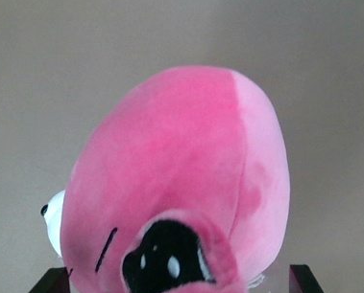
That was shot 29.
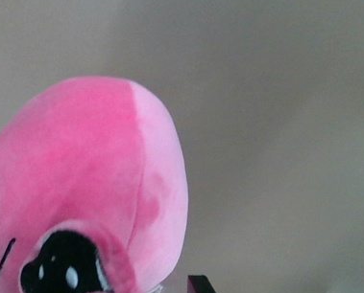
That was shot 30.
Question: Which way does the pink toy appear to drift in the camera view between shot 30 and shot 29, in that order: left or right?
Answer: Right

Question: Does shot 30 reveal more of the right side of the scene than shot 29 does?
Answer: Yes

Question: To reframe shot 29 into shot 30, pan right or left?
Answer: Right

